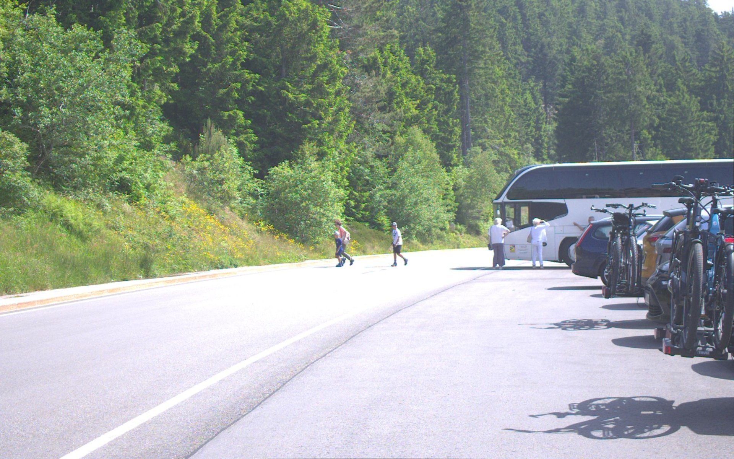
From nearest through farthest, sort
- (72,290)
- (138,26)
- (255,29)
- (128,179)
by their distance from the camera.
(72,290), (128,179), (138,26), (255,29)

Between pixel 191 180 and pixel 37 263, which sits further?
pixel 191 180

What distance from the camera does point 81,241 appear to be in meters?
37.2

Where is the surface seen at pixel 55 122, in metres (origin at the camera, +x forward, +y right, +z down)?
(39.46, -9.32, -3.06)

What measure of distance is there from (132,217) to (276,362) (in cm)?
3099

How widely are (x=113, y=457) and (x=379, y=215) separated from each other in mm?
71107

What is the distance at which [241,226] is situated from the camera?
5447cm

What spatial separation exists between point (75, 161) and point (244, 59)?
80.5 ft

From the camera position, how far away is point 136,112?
1750 inches

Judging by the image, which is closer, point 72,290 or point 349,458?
point 349,458

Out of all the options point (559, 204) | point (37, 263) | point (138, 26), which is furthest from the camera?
point (138, 26)

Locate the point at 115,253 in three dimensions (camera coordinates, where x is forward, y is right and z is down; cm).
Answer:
(3787, -720, 83)

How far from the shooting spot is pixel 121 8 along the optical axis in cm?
4957

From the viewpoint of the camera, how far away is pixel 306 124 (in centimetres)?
6965

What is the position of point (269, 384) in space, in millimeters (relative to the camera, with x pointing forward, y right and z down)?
(11853, -861, 1430)

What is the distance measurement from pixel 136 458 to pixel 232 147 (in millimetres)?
47710

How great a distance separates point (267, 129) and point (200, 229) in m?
24.1

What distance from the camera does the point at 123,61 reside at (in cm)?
4198

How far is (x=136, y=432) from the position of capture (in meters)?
9.33

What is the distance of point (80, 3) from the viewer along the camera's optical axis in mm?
49049

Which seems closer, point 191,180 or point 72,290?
point 72,290

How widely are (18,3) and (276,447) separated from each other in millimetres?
37655

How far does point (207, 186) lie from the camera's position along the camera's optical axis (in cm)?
5667
